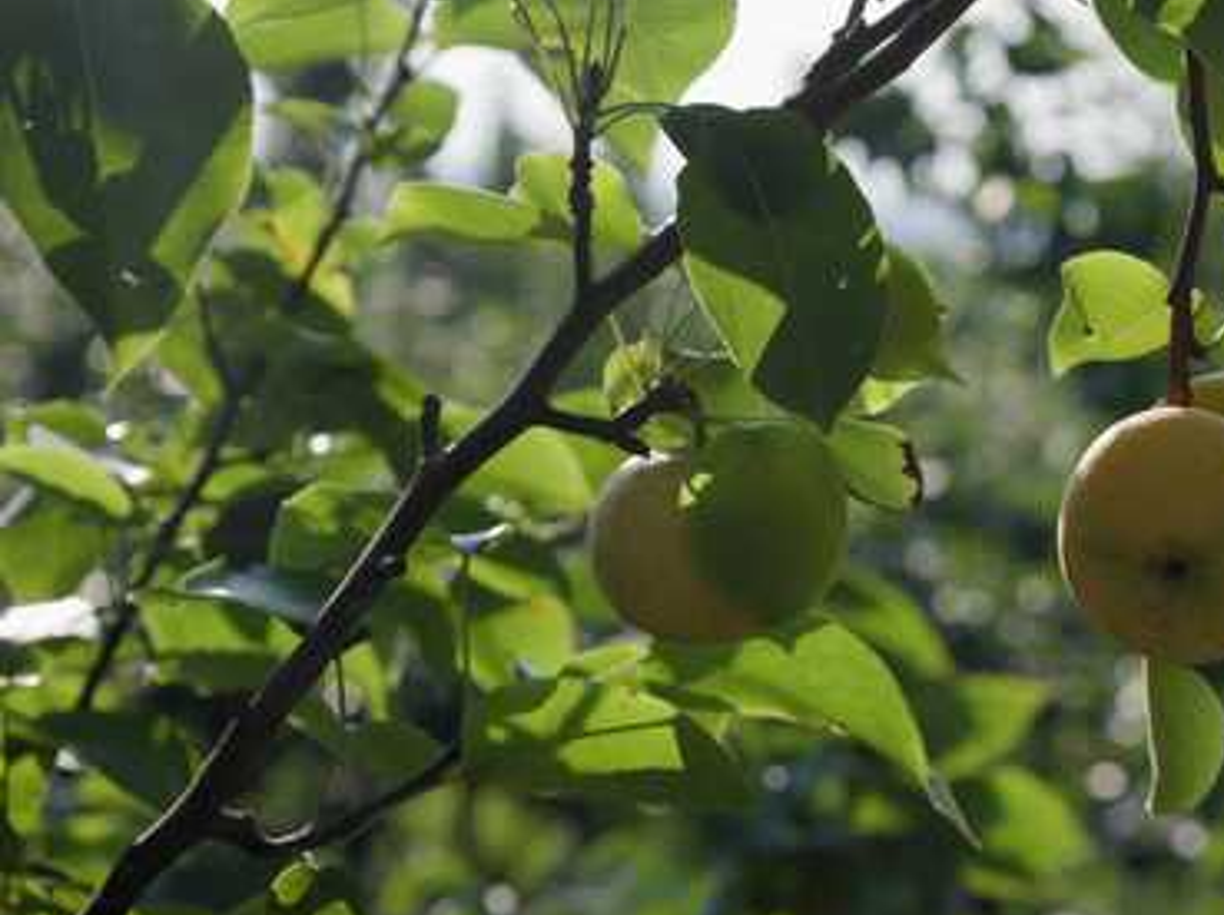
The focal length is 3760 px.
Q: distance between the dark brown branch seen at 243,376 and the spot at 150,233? 17.2 inches.
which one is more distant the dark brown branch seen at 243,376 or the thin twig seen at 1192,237 The dark brown branch.
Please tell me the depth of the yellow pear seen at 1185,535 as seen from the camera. 37.8 inches.
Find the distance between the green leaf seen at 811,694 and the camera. 42.8 inches.
